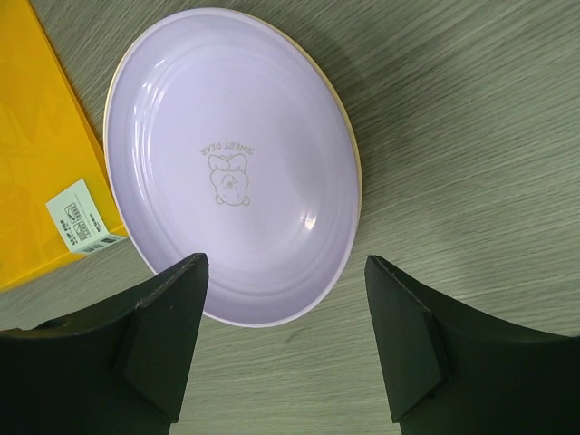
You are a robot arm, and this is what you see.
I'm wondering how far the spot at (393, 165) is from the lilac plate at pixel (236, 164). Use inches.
4.0
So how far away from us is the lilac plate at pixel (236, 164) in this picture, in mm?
235
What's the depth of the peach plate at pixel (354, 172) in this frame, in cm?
18.0
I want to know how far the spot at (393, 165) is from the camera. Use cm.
20.5
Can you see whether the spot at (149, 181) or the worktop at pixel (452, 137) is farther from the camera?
spot at (149, 181)
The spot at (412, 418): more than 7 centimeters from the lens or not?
yes
